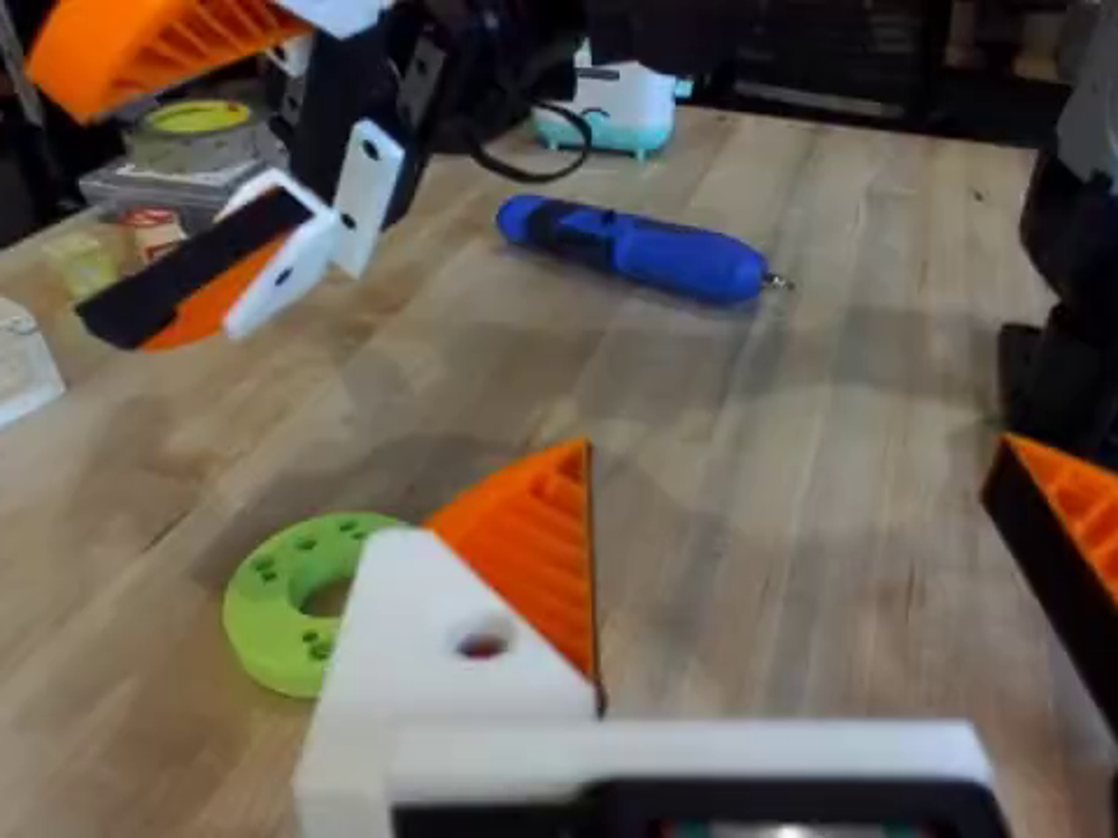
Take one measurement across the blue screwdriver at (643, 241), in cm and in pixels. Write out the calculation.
Physical span: about 4.3 cm
Edges: (633, 280), (649, 220)
Span in pixels = sqrt((649 - 633)^2 + (280 - 220)^2) = 62 px
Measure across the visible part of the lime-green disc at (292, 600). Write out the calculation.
Physical span: about 7.9 cm
Edges: (252, 677), (337, 516)
Span in pixels = sqrt((337 - 252)^2 + (677 - 516)^2) = 182 px
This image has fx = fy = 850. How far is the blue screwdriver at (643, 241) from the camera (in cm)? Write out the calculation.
Distance = focal length * physical span / span in pixels = 850 * 4.3 / 62 = 59.0 cm
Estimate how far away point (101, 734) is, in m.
0.32
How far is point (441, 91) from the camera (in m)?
0.29
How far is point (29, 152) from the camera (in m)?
2.48
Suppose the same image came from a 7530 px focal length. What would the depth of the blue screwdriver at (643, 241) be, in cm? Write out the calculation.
Distance = focal length * physical span / span in pixels = 7530 * 4.3 / 62 = 522.2 cm
